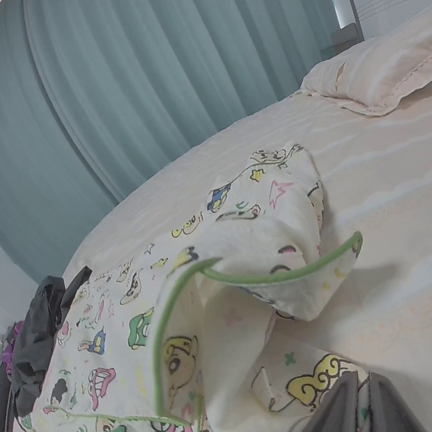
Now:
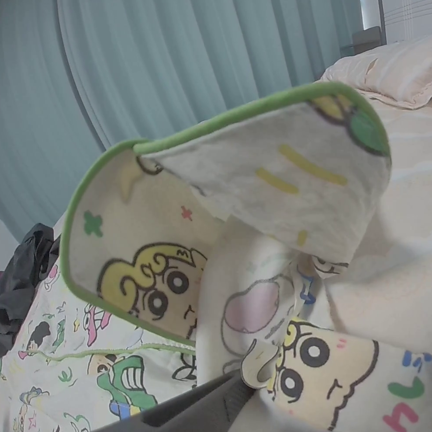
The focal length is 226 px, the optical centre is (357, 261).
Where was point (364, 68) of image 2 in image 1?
[334, 74]
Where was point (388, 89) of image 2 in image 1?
[358, 95]
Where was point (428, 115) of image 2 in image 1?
[397, 122]
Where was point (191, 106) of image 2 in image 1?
[179, 129]
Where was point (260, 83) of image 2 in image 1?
[244, 97]
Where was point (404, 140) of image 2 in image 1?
[361, 164]
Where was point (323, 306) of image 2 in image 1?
moved
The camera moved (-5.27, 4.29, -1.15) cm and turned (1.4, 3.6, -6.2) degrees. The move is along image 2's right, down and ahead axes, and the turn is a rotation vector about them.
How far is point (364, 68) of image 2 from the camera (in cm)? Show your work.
In image 1: (334, 74)
Lens distortion: too large to triangulate
Depth by eye ≈ 46.5 cm
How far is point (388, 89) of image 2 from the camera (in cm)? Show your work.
In image 1: (358, 95)
Lens distortion: too large to triangulate
Depth by eye ≈ 38.8 cm
